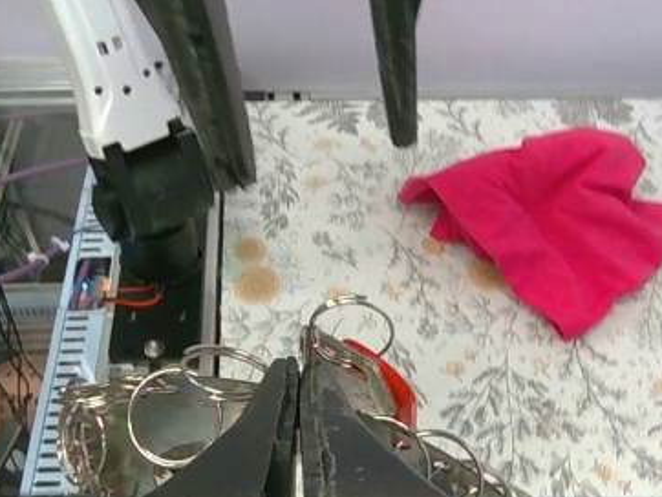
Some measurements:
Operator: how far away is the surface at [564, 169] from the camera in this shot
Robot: roughly 622 millimetres
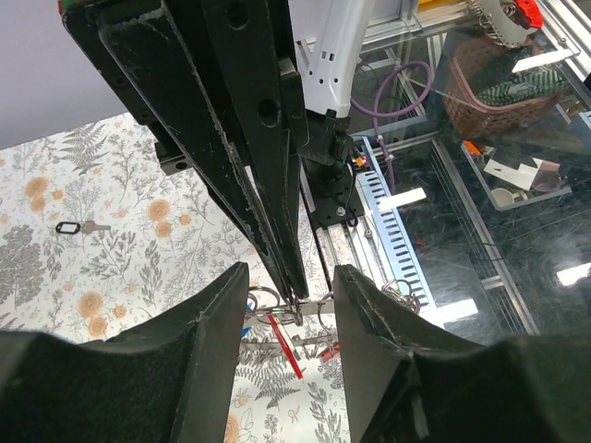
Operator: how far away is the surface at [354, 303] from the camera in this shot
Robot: roughly 100 millimetres
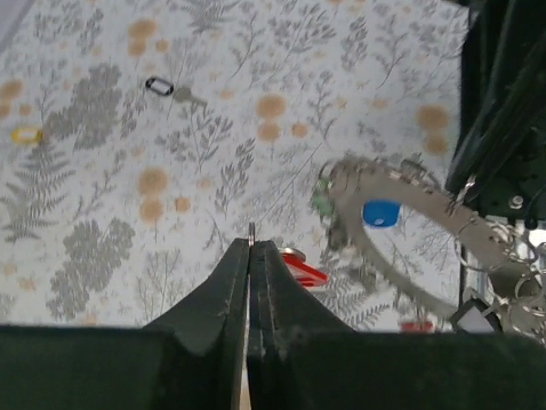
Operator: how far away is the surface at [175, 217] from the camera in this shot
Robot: roughly 527 millimetres
